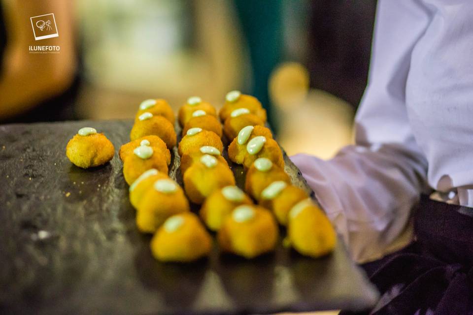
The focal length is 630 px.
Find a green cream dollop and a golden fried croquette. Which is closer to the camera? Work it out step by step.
Green cream dollop: pixel (143, 177), depth: about 46.8 cm
Golden fried croquette: pixel (181, 239), depth: about 40.7 cm
Comparison: 40.7 < 46.8
Closer to the camera: golden fried croquette
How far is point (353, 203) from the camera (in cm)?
59.7
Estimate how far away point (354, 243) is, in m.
0.596
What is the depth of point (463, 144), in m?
0.560
